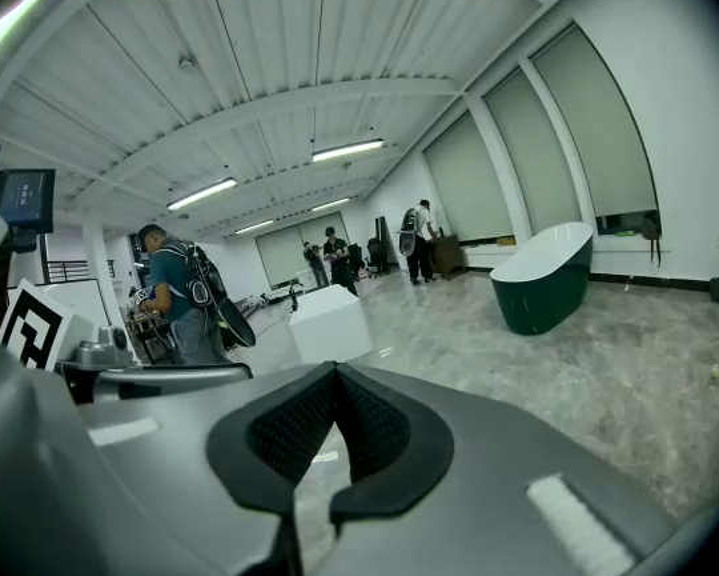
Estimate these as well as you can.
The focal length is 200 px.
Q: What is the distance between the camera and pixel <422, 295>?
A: About 3.27 meters
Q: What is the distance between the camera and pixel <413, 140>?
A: About 3.35 meters
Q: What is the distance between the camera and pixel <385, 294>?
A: About 4.01 meters
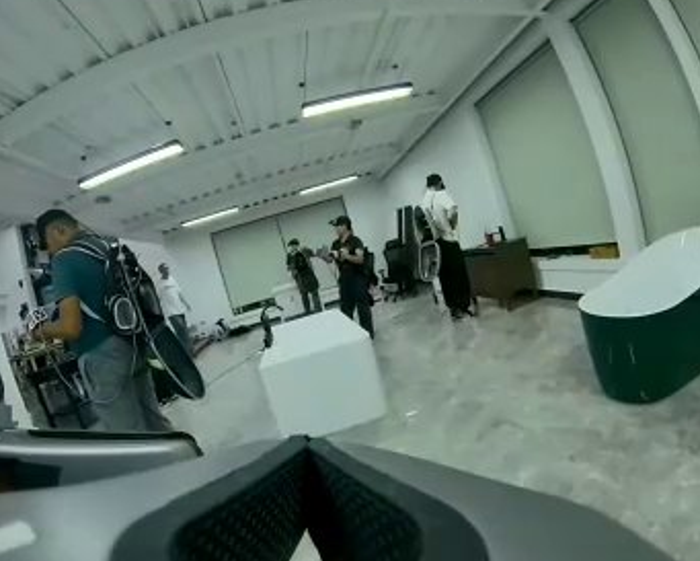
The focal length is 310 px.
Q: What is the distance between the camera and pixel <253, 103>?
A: About 2.88 meters
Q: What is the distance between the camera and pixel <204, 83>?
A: About 2.28 meters
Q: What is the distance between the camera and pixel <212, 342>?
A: About 4.96 meters
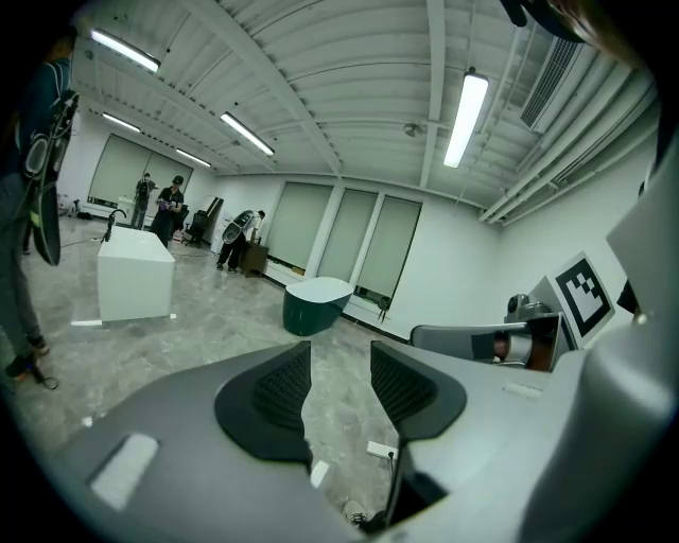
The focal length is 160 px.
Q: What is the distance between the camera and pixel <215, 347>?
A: About 1.08 meters
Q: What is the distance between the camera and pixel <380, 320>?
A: About 2.79 meters
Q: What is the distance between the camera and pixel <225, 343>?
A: About 1.20 meters
